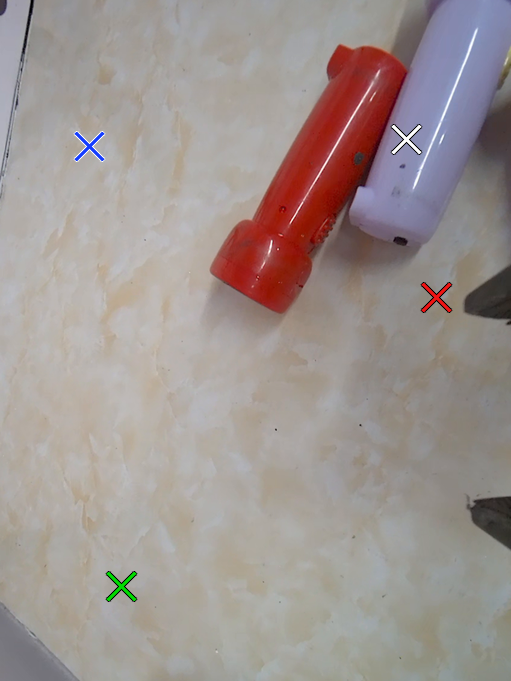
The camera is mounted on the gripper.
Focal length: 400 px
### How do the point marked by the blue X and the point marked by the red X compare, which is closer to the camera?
The point marked by the red X.

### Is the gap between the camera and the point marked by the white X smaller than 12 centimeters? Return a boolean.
False

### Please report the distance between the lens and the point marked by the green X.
28.0 centimeters.

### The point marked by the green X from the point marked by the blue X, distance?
34.6 centimeters.

